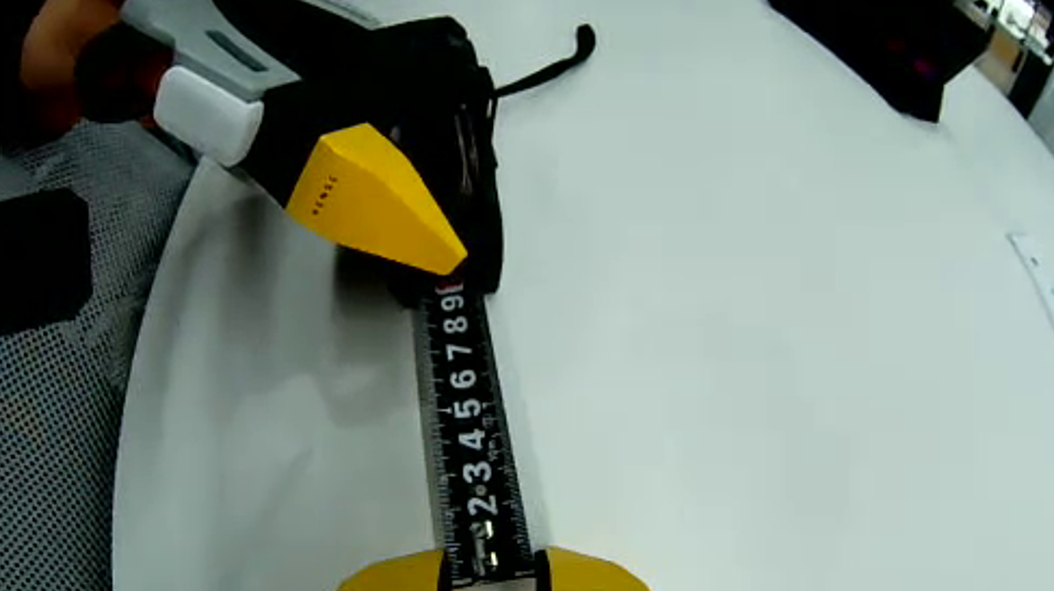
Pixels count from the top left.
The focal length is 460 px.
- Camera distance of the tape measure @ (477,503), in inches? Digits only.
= 4.5
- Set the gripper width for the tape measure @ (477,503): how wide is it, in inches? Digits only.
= 0.9
